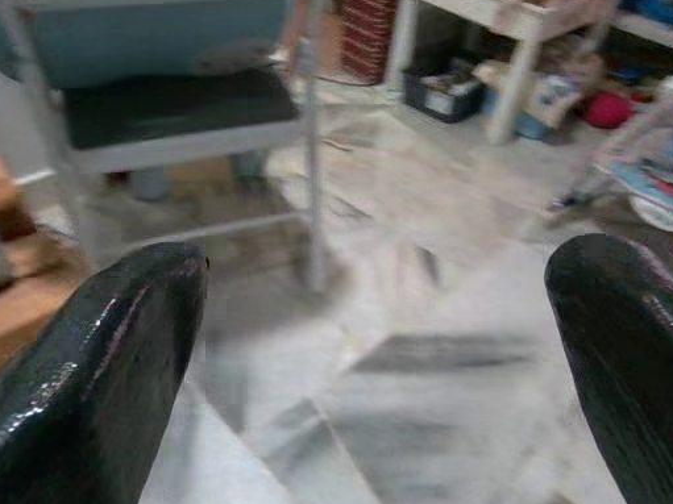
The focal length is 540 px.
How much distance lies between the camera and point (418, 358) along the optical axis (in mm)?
994

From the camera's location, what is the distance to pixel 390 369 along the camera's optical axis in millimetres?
975

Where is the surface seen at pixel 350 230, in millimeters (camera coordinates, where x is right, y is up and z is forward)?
(34, 49, 1227)

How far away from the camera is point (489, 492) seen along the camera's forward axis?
0.841m

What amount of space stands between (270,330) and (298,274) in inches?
6.10

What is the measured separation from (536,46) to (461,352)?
823 millimetres

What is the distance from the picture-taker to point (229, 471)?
2.743 ft

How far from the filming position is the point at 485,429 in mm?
906

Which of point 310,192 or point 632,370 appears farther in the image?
point 310,192

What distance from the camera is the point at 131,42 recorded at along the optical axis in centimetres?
77.3

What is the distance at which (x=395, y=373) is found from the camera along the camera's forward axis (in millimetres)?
969

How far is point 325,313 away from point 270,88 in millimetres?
440

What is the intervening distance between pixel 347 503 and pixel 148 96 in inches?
27.87

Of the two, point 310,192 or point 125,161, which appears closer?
point 125,161

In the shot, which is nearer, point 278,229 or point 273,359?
point 273,359

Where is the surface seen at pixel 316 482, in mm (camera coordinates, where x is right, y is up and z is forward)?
(-30, -356, 835)

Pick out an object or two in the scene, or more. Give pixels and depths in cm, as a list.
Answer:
- folding chair [175, 92]: 85.9 cm

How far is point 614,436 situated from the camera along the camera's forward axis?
0.083 metres
